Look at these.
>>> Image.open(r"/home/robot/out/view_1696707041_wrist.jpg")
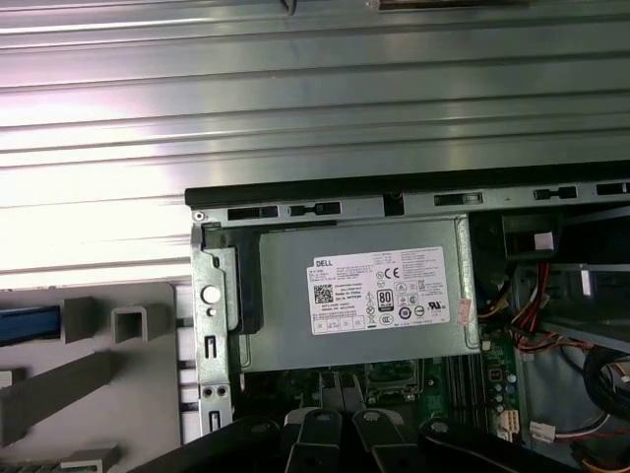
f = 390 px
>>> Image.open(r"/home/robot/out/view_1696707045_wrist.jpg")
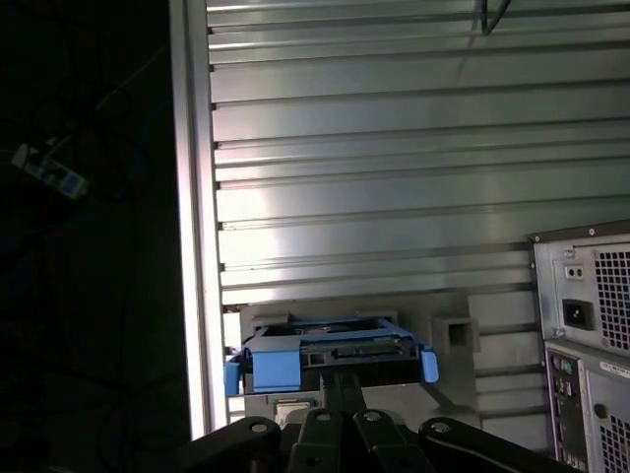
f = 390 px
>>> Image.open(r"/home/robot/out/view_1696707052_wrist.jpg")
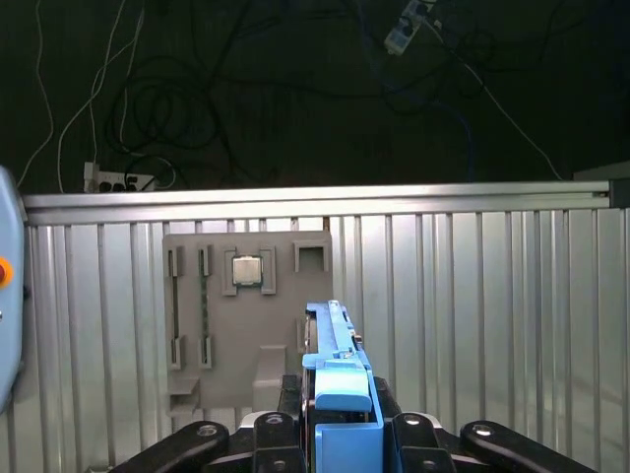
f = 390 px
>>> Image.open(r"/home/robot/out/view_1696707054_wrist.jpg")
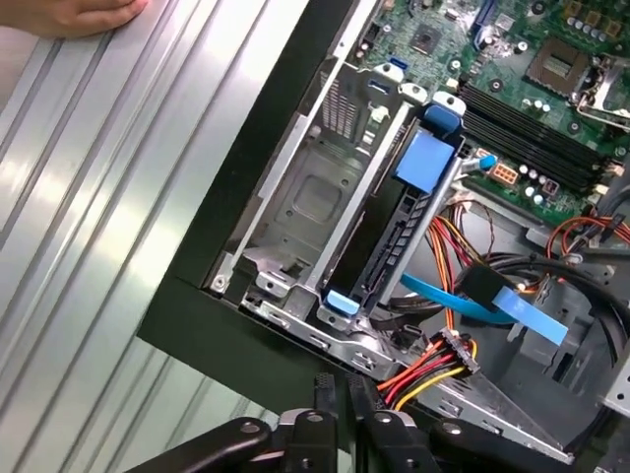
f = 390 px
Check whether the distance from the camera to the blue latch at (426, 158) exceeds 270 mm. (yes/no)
No
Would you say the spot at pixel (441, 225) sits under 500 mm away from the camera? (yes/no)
Yes
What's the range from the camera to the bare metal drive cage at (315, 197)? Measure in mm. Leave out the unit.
357
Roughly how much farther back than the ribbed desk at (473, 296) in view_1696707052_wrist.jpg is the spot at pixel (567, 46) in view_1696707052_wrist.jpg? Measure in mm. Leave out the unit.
854
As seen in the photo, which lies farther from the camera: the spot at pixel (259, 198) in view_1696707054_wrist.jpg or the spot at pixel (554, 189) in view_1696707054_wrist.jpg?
spot at pixel (554, 189) in view_1696707054_wrist.jpg
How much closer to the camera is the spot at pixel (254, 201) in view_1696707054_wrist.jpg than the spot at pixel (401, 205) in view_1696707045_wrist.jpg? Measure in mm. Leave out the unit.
191
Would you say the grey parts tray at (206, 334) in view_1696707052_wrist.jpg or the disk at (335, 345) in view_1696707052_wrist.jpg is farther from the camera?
grey parts tray
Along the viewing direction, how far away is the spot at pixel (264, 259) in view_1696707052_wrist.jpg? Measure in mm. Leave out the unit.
472
